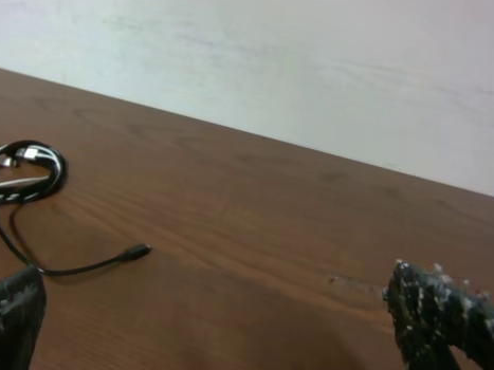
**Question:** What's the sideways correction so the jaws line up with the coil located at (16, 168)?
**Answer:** 24.7 cm left

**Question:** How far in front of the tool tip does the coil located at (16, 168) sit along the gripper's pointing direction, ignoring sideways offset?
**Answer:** 32.5 cm

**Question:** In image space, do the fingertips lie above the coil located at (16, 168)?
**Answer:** no

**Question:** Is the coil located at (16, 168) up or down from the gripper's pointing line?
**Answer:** down

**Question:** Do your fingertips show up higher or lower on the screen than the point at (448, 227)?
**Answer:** lower

